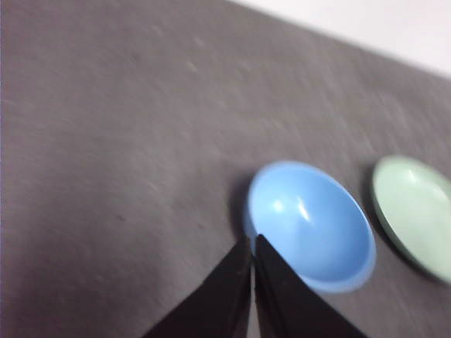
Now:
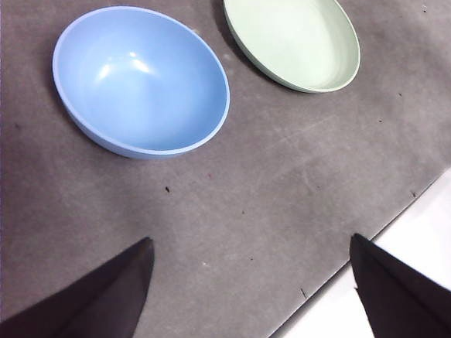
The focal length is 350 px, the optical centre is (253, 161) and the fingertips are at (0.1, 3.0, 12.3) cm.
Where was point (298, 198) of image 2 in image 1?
out of view
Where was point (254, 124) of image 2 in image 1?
[381, 292]
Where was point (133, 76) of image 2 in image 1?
[295, 219]
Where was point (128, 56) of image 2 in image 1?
[297, 203]
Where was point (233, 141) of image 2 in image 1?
[359, 301]
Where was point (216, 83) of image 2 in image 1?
[361, 242]
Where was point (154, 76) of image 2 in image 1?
[311, 225]
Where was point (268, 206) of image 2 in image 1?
out of view
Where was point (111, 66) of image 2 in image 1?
[282, 207]
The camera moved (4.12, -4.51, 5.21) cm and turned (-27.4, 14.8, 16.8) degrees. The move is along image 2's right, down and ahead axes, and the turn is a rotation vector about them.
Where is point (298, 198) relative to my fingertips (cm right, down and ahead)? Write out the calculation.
Match in image 1: out of view, so can't triangulate
Estimated depth ≈ 37.1 cm
Right of the camera = (x - centre x) * depth / focal length = (298 - 253) * 37.1 / 350 = 4.8 cm
Down from the camera = (y - centre y) * depth / focal length = (198 - 161) * 37.1 / 350 = 3.9 cm
From the fingertips = (right, down, depth) - fingertips = (4.8, 3.9, 37.1) - (0.1, 3.0, 12.3) = (4.7, 0.9, 24.8) cm
Between the fingers? no
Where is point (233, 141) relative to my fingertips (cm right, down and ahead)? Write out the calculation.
Match in image 1: (359, 301)
Lens distortion: small
With the camera's turn undone = (359, 301) rotated by (27.4, -14.8, -16.8) degrees = (271, 106)
Disparity in x = 271 - 233 = 38 px
Pixels from centre = 271 - 253 = 18 px
Depth = (focal length * move right - pixels from centre * move ahead) / disparity = (350 * 4.12 - 18 * 5.21) / 38 = (1442 - 93.78) / 38 = 1348.22 / 38 = 35.5 cm
Right of the camera = (x - centre x) * depth / focal length = (233 - 253) * 35.5 / 350 = -2.0 cm
Down from the camera = (y - centre y) * depth / focal length = (141 - 161) * 35.5 / 350 = -2.0 cm
From the fingertips = (right, down, depth) - fingertips = (-2.0, -2.0, 35.5) - (0.1, 3.0, 12.3) = (-2.1, -5.0, 23.2) cm
Between the fingers? no
